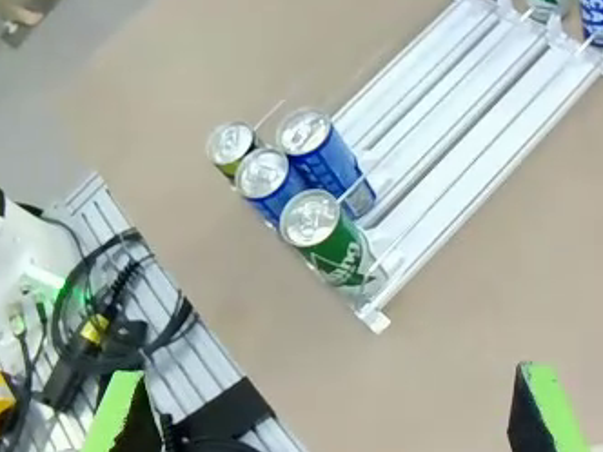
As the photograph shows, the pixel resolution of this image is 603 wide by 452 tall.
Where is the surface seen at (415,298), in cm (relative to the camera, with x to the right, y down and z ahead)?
(10.7, 7.0, 62.4)

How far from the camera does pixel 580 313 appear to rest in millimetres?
549

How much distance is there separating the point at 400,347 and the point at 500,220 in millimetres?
156

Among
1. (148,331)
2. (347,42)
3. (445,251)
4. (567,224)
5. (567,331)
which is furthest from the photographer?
(148,331)

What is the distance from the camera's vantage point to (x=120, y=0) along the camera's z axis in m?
2.81

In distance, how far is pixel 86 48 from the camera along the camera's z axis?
2.75 m

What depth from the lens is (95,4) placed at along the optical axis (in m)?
2.90

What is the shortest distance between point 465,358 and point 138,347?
0.51 metres

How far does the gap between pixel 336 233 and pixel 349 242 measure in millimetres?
21

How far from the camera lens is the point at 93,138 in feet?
3.11

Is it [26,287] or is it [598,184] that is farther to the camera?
[26,287]

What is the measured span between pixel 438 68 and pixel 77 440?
70.4 cm

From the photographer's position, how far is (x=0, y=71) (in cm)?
301.0

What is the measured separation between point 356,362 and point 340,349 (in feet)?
0.07

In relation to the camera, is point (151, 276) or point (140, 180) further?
point (151, 276)

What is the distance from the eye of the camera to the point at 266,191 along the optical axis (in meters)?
0.57

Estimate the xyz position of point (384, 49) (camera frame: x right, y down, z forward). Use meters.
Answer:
(0.100, -0.215, 0.787)

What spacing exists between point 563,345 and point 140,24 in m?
0.83

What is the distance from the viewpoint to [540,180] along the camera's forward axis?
62.1 centimetres

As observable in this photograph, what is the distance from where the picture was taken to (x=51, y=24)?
300.6 centimetres

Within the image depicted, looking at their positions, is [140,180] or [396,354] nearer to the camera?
[396,354]

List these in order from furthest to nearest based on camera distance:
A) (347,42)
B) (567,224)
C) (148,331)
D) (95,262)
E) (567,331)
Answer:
(95,262) → (148,331) → (347,42) → (567,224) → (567,331)

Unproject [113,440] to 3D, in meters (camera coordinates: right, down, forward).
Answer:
(-0.035, 0.040, 0.115)
